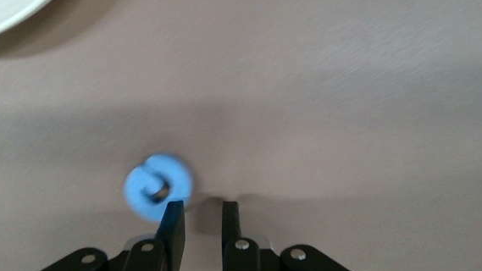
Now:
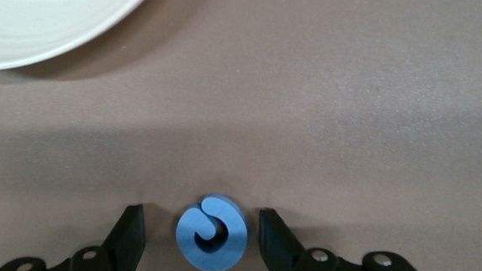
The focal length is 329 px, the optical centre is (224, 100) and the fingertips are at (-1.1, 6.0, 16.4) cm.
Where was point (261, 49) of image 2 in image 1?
[194, 18]
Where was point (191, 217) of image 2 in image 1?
[137, 175]
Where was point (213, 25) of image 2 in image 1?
out of view
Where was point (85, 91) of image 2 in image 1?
[31, 69]
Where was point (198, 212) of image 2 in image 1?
[142, 170]
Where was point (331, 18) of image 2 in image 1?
out of view
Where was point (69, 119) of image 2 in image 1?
[19, 96]
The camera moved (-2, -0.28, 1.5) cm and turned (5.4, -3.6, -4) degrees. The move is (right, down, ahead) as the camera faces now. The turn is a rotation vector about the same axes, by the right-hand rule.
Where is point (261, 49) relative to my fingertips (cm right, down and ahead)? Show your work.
Match in image 1: (194, 18)
Lens distortion: small
Without the rotation = (194, 18) rotated by (-5.4, 3.6, 4) degrees = (220, 49)
Parallax in x = 220 - 261 = -41 px
Pixels from centre = 220 - 224 = -4 px
Depth = (focal length * move right - pixels from centre * move ahead) / parallax = (329 * (-2) - (-4) * 1.5) / (-41) = (-658 - (-6)) / (-41) = -652 / (-41) = 15.9 cm
Right of the camera = (x - centre x) * depth / focal length = (261 - 224) * 15.9 / 329 = 1.8 cm
Down from the camera = (y - centre y) * depth / focal length = (49 - 100) * 15.9 / 329 = -2.5 cm
Offset = (right, down, depth) - fingertips = (1.8, -2.5, 15.9) - (-1.1, 6.0, 16.4) = (2.9, -8.5, -0.5) cm
If I closed now, would that point be between the fingertips? no
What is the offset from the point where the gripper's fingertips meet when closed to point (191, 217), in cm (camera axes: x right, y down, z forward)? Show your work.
Match in image 1: (137, 175)
Lens distortion: small
Without the rotation = (137, 175) rotated by (-5.4, 3.6, 4) degrees = (151, 201)
Parallax in x = 151 - 191 = -40 px
Pixels from centre = 151 - 224 = -73 px
Depth = (focal length * move right - pixels from centre * move ahead) / parallax = (329 * (-2) - (-73) * 1.5) / (-40) = (-658 - (-109.5)) / (-40) = -548.5 / (-40) = 13.7 cm
Right of the camera = (x - centre x) * depth / focal length = (191 - 224) * 13.7 / 329 = -1.4 cm
Down from the camera = (y - centre y) * depth / focal length = (217 - 100) * 13.7 / 329 = 4.9 cm
Offset = (right, down, depth) - fingertips = (-1.4, 4.9, 13.7) - (-1.1, 6.0, 16.4) = (-0.3, -1.1, -2.7) cm
If I closed now, would that point be between the fingertips? maybe
